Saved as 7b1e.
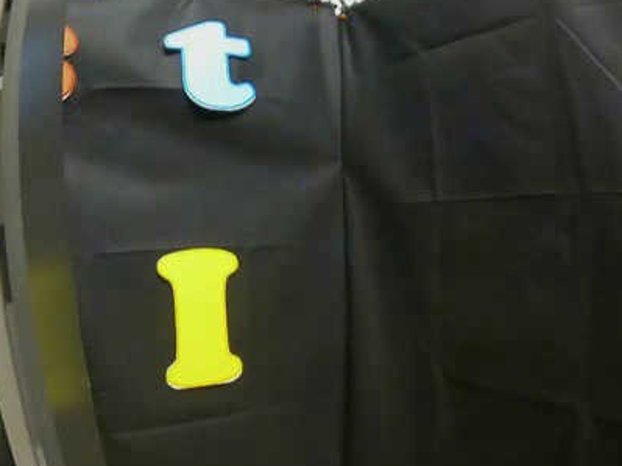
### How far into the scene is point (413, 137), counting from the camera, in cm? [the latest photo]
104

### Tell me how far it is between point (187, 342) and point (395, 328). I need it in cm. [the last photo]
45

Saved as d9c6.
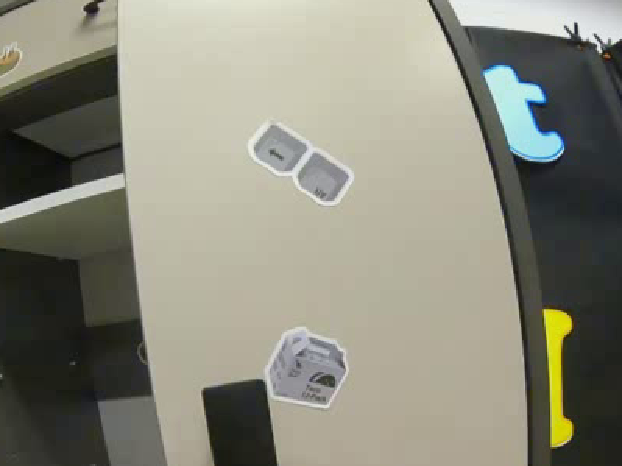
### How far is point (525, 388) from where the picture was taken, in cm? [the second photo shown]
33

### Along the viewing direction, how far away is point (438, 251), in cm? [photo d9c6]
35

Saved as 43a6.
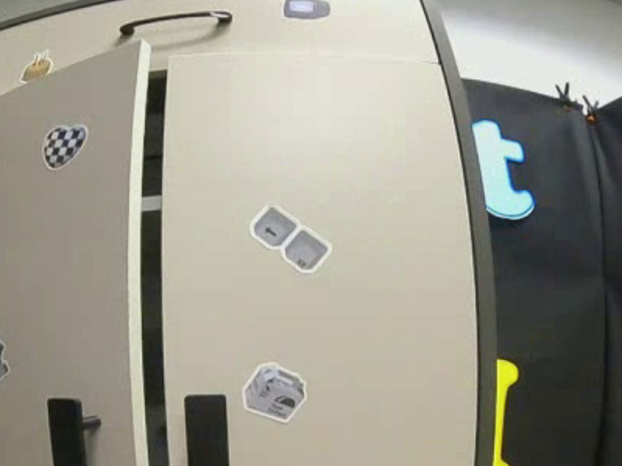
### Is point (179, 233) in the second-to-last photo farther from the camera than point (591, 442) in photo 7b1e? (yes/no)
no

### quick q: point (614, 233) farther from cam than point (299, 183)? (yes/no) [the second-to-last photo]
yes

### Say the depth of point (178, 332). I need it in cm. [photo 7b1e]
102

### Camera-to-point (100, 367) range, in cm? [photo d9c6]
65

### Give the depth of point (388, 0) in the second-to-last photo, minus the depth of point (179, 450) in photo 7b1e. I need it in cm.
-57

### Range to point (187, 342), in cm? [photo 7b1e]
103

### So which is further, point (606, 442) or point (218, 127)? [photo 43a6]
point (606, 442)

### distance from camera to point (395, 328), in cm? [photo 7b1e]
107

